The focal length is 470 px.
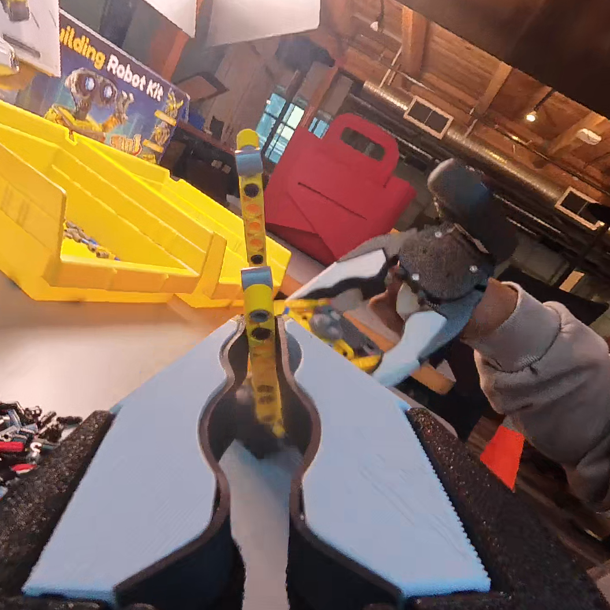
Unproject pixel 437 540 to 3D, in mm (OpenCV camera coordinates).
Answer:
(20, 36, 67)

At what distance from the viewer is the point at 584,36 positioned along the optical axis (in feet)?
12.619

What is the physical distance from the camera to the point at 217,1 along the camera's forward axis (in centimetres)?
76.6

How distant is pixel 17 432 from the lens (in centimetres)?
24.2

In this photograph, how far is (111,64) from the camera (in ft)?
2.179

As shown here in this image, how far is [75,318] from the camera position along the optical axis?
0.410m

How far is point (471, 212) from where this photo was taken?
1.064ft

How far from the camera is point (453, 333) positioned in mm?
366

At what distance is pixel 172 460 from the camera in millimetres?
79

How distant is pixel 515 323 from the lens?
433mm

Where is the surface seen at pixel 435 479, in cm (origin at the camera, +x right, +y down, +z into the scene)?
(2.3, 3.1, 7.9)

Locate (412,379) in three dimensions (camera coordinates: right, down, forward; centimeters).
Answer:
(18.7, 14.0, 81.7)
